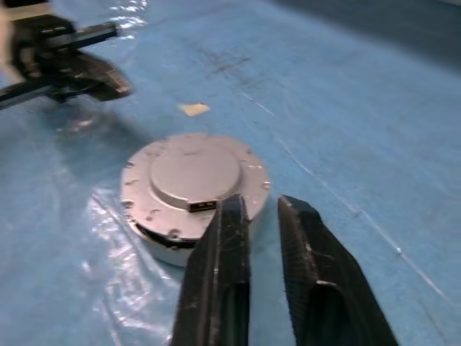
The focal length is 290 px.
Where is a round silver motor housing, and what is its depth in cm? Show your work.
Location: (175, 180)
Opposite edges: (128, 221), (261, 163)
Size in the image = √((261 − 128)² + (221 − 163)²) = 145 px
True size ≈ 9.1 cm
Distance from the camera = focal length × true size ÷ size in the image = 290 × 9.1 ÷ 145 = 18.2 cm
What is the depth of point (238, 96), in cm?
32.0
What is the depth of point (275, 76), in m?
0.344
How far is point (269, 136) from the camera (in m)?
0.268
